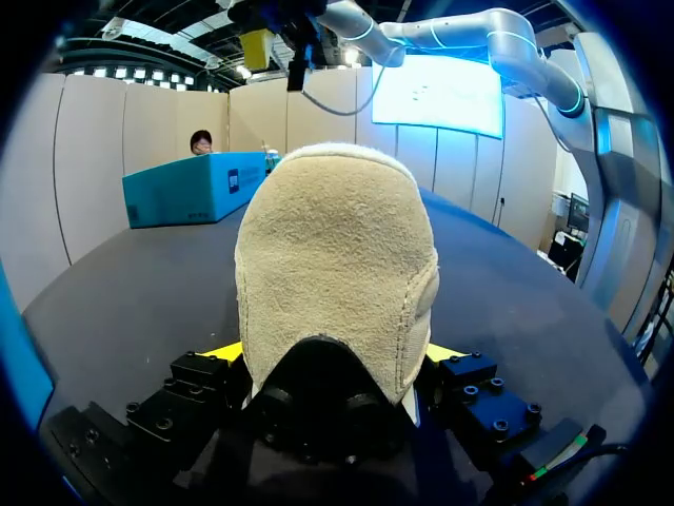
Which is nearer to the camera, would you say: point (494,263) or point (461,238)?
[1] point (494,263)
[2] point (461,238)
-> 1
What distance is point (368,88) from the camera at?
[1] 123.6 cm
[2] 173.6 cm
-> 2
Camera-to-point (284,154) range?
[1] 123.2 cm
[2] 35.0 cm
[3] 231.2 cm
[4] 65.6 cm
-> 3
How far away from the viewer does point (235,334) sit?
[1] 25.3 cm
[2] 15.0 cm
-> 2
Given point (453,300) and point (486,276), return the one farther from the camera.
[1] point (453,300)
[2] point (486,276)
-> 2
Tell me how far it is between point (494,263) and point (461,238).
[1] 5.9 cm
[2] 24.7 cm
[3] 9.5 cm
[4] 15.3 cm
-> 3
Kindly provide the distance between point (284,154) and point (486,276).
[1] 143.2 cm
[2] 252.3 cm
-> 2
